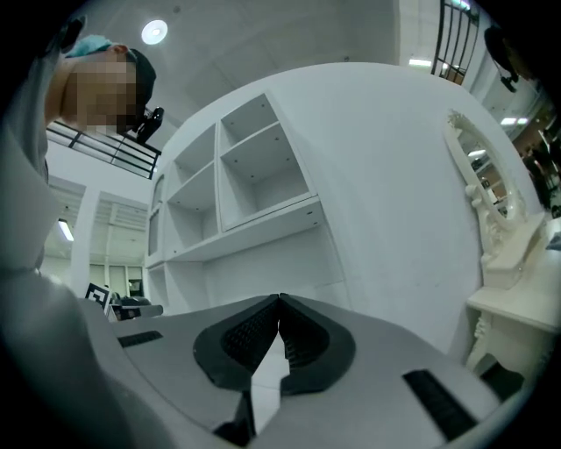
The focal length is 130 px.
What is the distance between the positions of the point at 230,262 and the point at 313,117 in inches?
36.16

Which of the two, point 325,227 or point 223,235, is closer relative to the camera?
point 223,235

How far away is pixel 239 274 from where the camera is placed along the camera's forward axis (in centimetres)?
61.7

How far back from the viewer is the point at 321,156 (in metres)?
0.552

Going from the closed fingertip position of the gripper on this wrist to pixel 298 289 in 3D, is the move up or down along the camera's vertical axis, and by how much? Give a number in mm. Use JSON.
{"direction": "down", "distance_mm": 203}

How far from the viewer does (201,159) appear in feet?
2.352

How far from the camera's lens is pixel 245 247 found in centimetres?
58.7

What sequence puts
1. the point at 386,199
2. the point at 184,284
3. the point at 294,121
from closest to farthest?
the point at 386,199
the point at 184,284
the point at 294,121

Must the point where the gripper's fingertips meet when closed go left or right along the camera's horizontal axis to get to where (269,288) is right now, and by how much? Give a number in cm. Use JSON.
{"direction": "left", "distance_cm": 4.4}

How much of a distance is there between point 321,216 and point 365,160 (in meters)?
0.351

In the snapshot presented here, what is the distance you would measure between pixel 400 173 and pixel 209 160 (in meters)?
1.032

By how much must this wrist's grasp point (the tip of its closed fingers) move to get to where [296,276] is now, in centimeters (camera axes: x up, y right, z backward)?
(-15.0, 7.1, -41.5)

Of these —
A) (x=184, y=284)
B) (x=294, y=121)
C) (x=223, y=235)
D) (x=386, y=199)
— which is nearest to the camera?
(x=223, y=235)

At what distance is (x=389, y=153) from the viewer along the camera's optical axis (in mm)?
438

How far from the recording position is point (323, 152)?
0.553 metres

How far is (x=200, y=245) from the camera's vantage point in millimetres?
396

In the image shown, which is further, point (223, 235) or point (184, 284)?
point (184, 284)

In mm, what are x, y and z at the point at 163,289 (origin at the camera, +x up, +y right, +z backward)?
(-378, -708, -595)

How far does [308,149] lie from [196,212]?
736 millimetres

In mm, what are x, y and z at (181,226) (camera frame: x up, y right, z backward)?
(2, -539, -614)

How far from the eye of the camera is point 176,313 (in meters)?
0.435

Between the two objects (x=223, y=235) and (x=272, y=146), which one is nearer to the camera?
(x=223, y=235)

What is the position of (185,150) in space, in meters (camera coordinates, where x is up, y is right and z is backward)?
(0.459, -0.572, -0.625)

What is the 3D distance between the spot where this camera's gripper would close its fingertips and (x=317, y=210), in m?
0.266

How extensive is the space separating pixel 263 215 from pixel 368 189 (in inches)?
16.70

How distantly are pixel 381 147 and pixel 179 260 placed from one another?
3.452 feet

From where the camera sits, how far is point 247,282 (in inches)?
23.43
